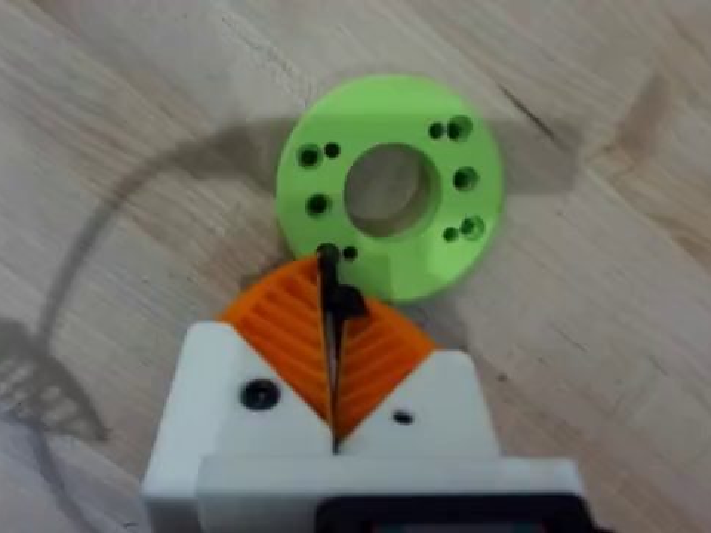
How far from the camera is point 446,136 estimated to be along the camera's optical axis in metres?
0.20

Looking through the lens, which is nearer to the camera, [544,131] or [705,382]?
[544,131]

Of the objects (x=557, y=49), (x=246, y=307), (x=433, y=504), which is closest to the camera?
(x=433, y=504)

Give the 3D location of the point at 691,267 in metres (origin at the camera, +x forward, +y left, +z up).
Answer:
(0.248, -0.147, 0.000)

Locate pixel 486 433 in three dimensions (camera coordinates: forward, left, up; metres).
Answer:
(0.127, -0.030, -0.038)

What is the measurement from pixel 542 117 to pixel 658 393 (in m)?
0.14

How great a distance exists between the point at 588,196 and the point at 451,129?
0.233 ft

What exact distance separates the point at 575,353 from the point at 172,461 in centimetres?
19.0

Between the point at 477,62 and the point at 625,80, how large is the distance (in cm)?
6.3

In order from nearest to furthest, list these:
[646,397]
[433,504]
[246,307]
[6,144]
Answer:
[433,504] → [246,307] → [6,144] → [646,397]

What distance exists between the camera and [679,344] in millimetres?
254

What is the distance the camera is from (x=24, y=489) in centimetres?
22.8

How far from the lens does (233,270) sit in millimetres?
222

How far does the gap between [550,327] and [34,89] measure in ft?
0.77

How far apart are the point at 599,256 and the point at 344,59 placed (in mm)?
137

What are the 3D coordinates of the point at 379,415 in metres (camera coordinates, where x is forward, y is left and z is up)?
(0.134, -0.006, -0.037)

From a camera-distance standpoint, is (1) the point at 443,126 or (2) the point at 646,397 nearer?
(1) the point at 443,126

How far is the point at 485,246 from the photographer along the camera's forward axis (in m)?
0.21

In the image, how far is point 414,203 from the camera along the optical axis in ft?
0.73

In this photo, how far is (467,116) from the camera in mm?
204

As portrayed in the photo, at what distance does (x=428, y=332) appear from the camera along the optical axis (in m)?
0.24

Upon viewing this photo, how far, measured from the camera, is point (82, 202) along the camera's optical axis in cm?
21.0

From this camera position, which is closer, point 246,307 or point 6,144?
point 246,307
